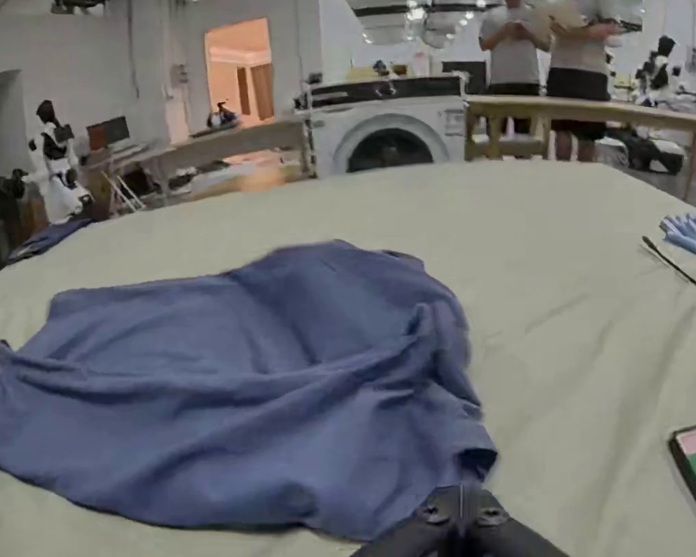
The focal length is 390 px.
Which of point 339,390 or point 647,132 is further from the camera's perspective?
point 647,132

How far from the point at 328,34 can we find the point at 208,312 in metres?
6.877

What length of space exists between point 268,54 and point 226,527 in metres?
6.994

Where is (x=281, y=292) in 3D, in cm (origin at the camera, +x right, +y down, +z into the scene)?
(-6.5, 1.2, 37.7)

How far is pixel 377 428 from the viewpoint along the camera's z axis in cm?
22.7

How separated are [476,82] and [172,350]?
8.505 meters

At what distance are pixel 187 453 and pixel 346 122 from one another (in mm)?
1399

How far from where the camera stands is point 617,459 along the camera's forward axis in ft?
0.576

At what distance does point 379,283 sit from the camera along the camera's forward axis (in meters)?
0.336

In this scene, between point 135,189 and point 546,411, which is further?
point 135,189

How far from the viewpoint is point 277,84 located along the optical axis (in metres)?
5.903

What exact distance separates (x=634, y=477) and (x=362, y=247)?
17.54 inches

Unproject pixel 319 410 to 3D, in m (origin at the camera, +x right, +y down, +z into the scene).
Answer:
(-0.021, 0.084, 0.244)

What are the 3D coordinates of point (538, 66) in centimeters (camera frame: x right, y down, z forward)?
(126.2, -159.6, 232.5)

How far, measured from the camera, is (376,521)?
17.9 centimetres

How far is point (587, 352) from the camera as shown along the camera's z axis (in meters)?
0.266

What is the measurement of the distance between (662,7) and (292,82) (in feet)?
19.659

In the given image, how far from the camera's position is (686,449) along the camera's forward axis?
0.512ft

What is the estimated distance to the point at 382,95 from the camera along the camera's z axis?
1.377 metres

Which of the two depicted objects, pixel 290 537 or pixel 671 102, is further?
pixel 671 102

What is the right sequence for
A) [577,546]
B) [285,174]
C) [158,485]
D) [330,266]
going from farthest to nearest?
[285,174] → [330,266] → [158,485] → [577,546]

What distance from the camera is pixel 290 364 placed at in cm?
31.6

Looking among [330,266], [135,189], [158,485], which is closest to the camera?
[158,485]
